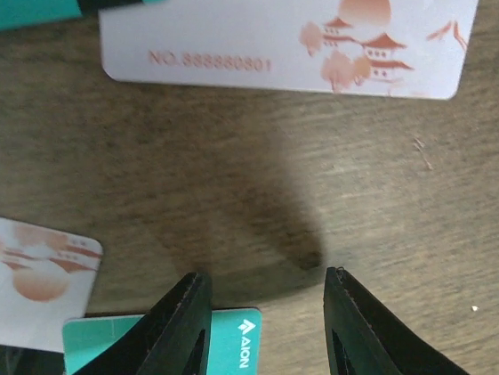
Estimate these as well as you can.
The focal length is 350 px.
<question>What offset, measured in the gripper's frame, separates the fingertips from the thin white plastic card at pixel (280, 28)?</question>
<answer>The fingertips need to go 0.3 centimeters right, 6.6 centimeters up and 1.1 centimeters forward.</answer>
